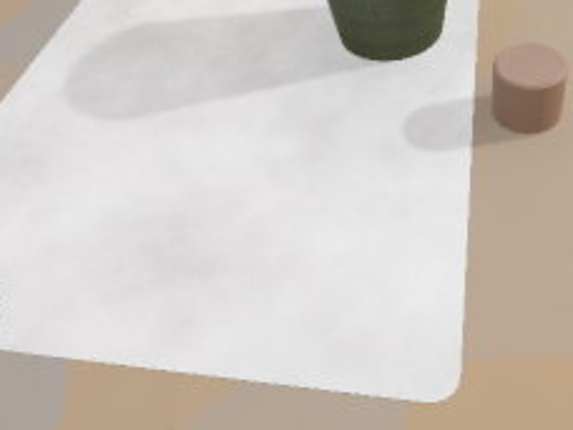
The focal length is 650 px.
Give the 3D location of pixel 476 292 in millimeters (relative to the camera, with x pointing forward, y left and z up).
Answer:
(220, -64, -26)

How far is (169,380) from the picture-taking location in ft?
0.732

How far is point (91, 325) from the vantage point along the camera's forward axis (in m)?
0.242

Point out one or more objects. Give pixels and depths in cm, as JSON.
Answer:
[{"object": "cylinder", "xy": [529, 89], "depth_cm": 23.9}]

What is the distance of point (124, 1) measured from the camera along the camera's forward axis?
0.382 metres

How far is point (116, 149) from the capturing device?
11.78 inches

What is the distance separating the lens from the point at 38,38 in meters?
0.372

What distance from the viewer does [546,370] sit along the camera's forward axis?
199mm

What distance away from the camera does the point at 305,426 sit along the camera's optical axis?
0.672ft

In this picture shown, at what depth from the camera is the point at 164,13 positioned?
366 millimetres

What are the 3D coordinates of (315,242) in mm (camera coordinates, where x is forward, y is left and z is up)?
(245, -11, -10)
